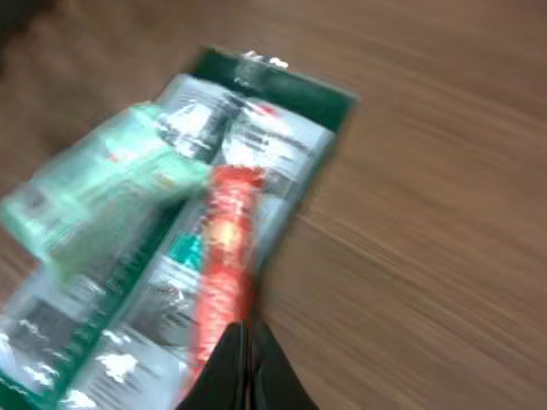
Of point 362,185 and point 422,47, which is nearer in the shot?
point 362,185

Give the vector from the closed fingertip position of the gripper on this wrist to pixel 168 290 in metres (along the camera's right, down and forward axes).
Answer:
(-0.058, 0.018, 0.127)

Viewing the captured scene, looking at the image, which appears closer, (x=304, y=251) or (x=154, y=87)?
(x=304, y=251)

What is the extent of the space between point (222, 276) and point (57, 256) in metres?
0.094

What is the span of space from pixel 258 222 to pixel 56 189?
12.6 cm

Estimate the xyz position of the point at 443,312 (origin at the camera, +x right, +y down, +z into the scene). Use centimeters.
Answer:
(10.0, 6.4, 22.5)

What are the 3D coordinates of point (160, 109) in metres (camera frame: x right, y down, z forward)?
(-0.088, -0.074, 0.281)

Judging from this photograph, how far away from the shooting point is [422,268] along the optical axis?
23.6 cm

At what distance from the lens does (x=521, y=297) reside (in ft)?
0.745

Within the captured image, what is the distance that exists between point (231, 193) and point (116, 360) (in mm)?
121

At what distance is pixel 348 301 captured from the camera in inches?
9.04

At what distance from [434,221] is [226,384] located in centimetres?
21.7

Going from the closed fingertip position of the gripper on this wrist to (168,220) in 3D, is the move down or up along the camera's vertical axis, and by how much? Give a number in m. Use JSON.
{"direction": "up", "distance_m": 0.024}

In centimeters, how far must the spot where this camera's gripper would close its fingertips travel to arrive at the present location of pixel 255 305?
13.9

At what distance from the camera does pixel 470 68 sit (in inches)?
11.55

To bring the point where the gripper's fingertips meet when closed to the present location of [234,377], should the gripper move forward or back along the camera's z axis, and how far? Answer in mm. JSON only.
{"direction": "back", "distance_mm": 29}

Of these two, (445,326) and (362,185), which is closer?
(445,326)

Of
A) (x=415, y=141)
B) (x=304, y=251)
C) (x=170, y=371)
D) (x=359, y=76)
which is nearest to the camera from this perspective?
(x=170, y=371)

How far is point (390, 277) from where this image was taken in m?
0.234

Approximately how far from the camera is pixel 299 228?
0.248 meters

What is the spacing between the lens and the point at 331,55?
1.001 feet

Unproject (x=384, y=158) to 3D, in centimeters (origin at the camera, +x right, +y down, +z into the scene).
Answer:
(7.8, -3.3, 26.6)

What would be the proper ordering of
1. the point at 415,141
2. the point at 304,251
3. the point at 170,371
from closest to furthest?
the point at 170,371 → the point at 304,251 → the point at 415,141

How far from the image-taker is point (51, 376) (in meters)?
0.206

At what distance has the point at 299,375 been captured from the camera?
215 millimetres

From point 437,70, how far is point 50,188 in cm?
29.1

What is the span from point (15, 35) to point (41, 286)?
258 millimetres
